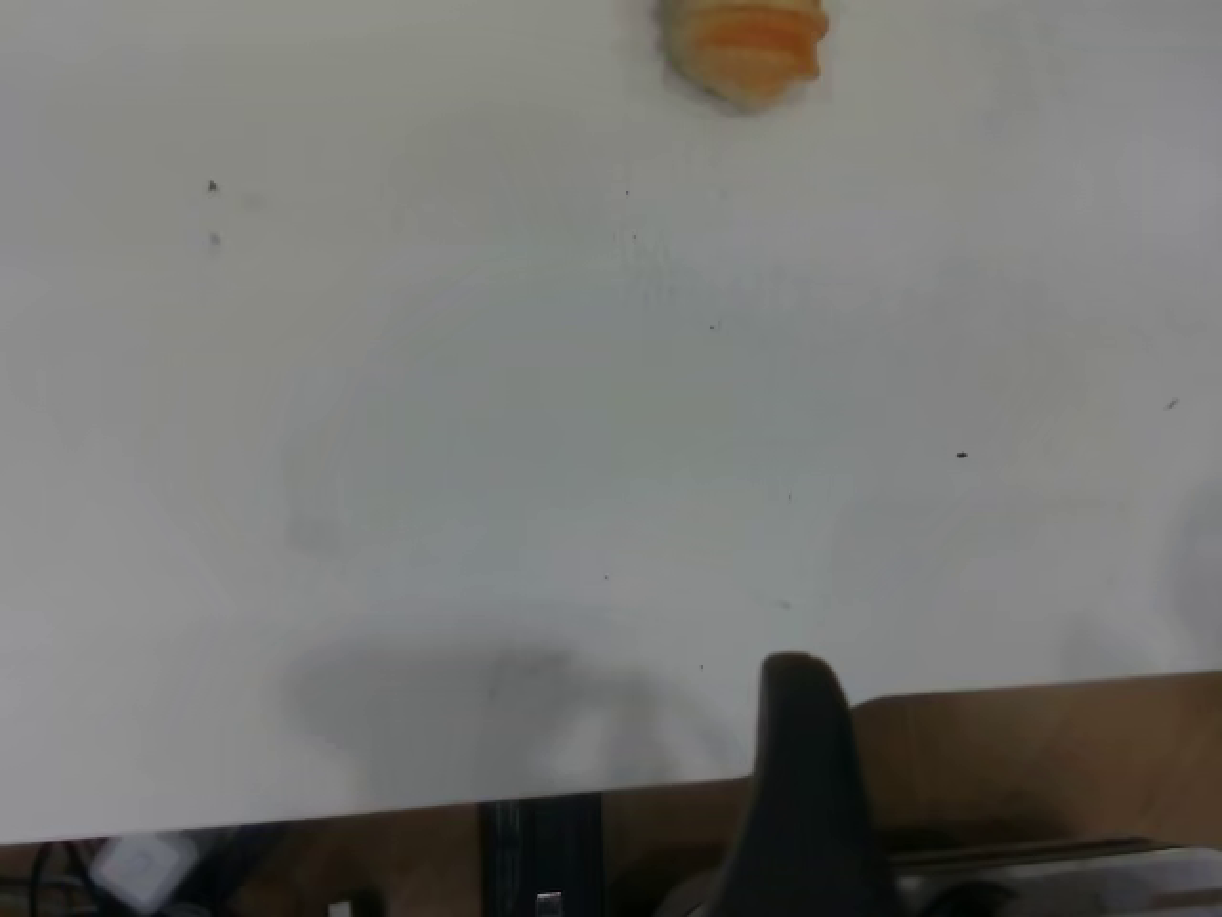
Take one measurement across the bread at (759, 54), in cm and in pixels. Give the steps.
Real size ≈ 5.5 cm
Edge pixels: (671, 54), (816, 54)
Size in the image = 816 - 671 = 145 px
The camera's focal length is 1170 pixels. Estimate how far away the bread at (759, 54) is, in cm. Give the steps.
Distance from the camera = focal length · real size / size in the image = 1170 · 5.5 / 145 = 44.4 cm
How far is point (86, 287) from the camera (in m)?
0.431
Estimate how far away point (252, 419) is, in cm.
42.9
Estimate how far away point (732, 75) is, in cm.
43.6
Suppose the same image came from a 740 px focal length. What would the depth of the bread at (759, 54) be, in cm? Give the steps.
Distance from the camera = focal length · real size / size in the image = 740 · 5.5 / 145 = 28.1 cm
